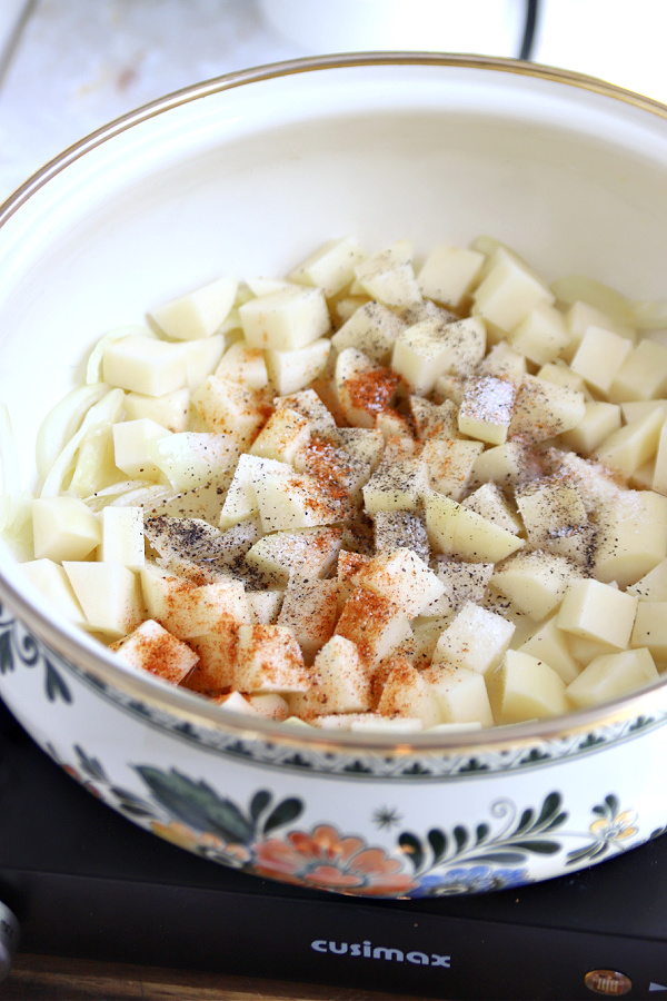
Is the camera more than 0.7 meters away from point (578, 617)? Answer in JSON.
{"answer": false}
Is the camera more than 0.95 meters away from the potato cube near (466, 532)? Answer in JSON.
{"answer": false}
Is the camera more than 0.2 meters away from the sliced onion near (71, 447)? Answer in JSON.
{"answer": true}
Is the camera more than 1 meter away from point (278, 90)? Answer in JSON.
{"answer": false}
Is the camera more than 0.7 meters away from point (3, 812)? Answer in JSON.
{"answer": false}
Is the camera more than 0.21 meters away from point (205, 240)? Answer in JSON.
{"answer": true}
